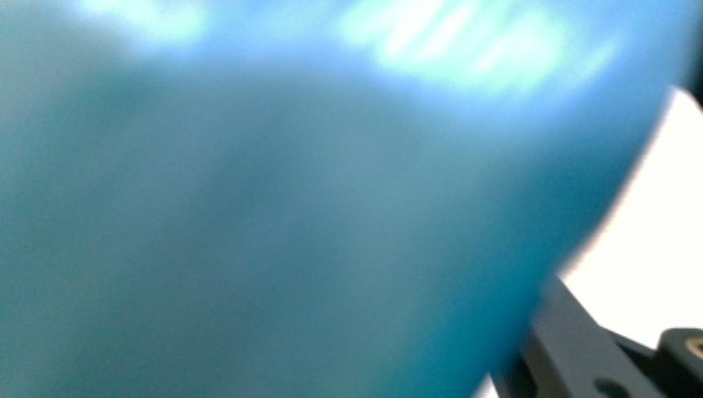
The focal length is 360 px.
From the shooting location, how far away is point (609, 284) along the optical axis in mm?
174

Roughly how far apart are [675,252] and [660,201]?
0.115 ft

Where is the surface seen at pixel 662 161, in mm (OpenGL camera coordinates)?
(195, 23, -224)

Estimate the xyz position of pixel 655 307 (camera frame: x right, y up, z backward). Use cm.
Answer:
(14.2, -5.1, -16.7)

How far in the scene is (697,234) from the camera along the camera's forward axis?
0.627 feet

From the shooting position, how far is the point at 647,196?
20.8cm

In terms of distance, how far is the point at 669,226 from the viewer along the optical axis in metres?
0.194

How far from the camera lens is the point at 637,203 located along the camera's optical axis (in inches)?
8.07

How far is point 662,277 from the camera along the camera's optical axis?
0.576 ft

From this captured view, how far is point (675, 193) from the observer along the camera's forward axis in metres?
0.208

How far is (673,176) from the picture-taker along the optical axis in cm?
21.6

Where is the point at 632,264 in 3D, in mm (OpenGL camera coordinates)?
(142, -33, -181)

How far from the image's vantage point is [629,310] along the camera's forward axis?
0.545 feet
